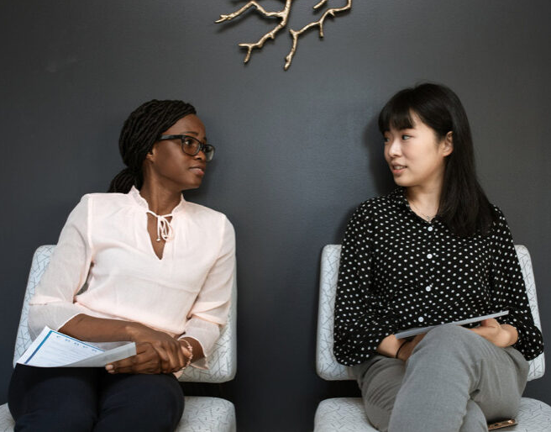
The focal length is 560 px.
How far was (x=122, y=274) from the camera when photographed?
1.65 metres

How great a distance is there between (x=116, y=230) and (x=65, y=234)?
5.9 inches

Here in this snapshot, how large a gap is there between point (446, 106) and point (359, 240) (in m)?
0.51

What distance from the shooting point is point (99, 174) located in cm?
209

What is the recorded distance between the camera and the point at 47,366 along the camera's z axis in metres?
1.31

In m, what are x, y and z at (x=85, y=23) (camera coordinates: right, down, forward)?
(-0.71, -0.72, 2.11)

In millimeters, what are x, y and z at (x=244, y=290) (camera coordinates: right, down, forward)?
(-112, 272, 2063)

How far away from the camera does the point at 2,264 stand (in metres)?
2.10

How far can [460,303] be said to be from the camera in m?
1.72

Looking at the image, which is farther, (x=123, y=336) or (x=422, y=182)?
(x=422, y=182)

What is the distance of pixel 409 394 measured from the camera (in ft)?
4.07

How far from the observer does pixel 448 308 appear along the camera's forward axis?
5.61 ft

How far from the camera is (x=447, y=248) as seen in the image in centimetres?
176

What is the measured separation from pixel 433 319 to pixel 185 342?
745mm

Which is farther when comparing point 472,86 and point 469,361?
point 472,86

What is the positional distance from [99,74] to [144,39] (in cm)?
21

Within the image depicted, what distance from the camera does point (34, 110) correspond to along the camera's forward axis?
2.11 metres

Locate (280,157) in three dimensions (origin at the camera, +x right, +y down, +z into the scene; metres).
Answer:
(0.02, -0.21, 2.06)

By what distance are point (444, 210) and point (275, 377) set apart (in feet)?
2.78

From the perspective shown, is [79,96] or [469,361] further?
[79,96]

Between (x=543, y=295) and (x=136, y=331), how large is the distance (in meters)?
1.46
